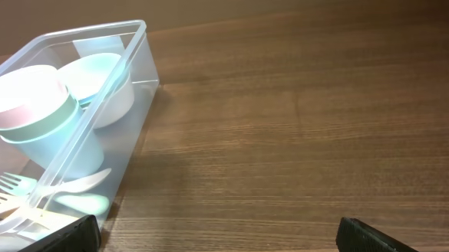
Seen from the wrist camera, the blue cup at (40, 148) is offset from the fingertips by 0.177 m to the left.
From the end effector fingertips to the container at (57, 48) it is 0.429 m.
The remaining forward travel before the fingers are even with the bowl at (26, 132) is 0.130 m.
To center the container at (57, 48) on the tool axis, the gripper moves 0.265 m to the left and 0.037 m up.
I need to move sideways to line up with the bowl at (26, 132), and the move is 0.179 m to the left.
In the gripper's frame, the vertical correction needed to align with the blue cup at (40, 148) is 0.036 m down.
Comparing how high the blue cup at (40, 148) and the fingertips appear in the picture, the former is higher.
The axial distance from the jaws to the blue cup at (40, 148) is 0.136 m.
